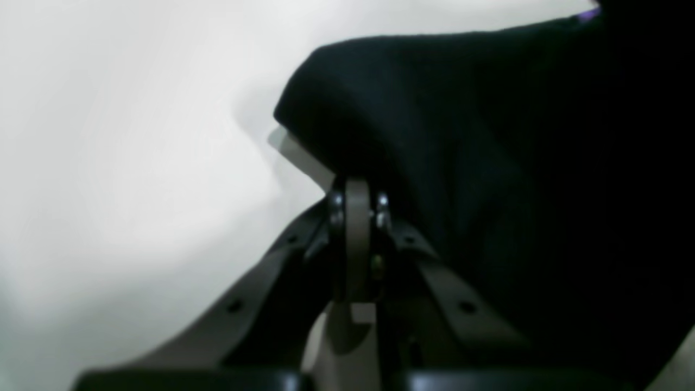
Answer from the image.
* **the spot at (517, 245) depth (centimeters):** 13.9
* **the spot at (304, 229) depth (centimeters):** 9.3
* **the spot at (253, 279) depth (centimeters):** 7.0
* **the spot at (256, 306) depth (centimeters):** 6.2
